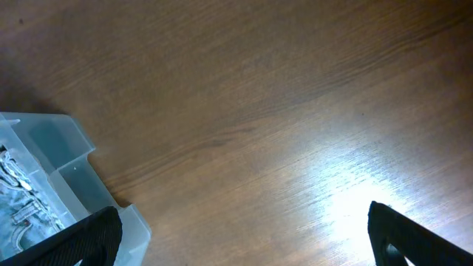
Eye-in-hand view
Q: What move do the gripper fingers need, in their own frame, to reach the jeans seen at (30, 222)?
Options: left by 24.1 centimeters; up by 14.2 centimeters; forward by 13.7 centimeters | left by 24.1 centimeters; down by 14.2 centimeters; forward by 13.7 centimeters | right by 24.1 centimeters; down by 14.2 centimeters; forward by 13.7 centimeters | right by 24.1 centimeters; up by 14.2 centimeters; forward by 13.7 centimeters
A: left by 24.1 centimeters; down by 14.2 centimeters; forward by 13.7 centimeters
